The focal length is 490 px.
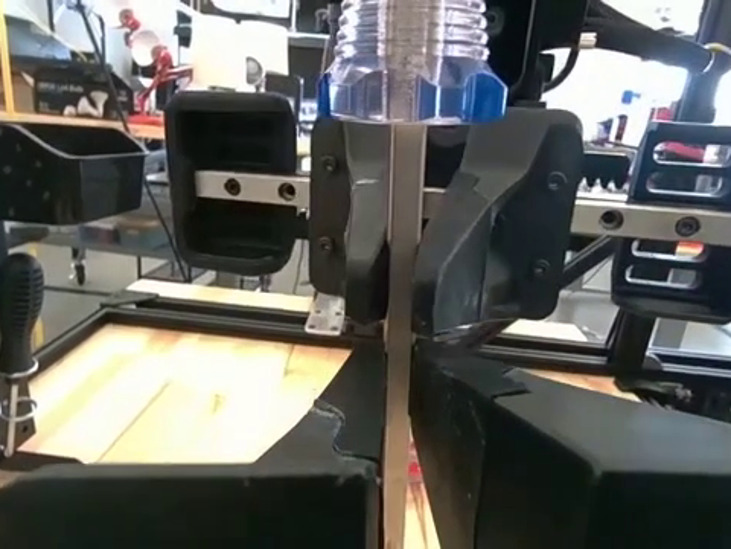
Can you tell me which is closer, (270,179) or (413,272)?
(413,272)

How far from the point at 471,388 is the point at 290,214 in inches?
4.75

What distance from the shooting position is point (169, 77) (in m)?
2.014

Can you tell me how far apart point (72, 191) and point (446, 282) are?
269 mm

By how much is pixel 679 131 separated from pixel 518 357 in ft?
1.821

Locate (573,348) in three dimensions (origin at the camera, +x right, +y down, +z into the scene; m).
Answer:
(0.301, 0.107, 0.714)

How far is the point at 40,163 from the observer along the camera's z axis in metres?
0.274

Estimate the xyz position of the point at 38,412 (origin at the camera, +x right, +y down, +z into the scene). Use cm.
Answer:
(-32.8, 13.9, 48.7)

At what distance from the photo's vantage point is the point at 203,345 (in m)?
0.656

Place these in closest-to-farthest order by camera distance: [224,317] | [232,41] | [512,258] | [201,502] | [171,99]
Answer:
1. [201,502]
2. [512,258]
3. [171,99]
4. [224,317]
5. [232,41]

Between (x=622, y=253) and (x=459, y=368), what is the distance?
0.110 m

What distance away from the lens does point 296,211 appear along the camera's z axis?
17.6 cm

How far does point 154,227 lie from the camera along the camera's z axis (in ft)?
7.751

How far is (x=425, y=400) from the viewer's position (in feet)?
0.286

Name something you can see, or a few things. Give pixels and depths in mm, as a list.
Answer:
- handle (401, 61): 89 mm

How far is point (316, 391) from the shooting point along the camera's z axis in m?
0.579

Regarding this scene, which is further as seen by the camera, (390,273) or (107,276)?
(107,276)

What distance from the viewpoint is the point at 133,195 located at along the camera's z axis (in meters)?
0.340
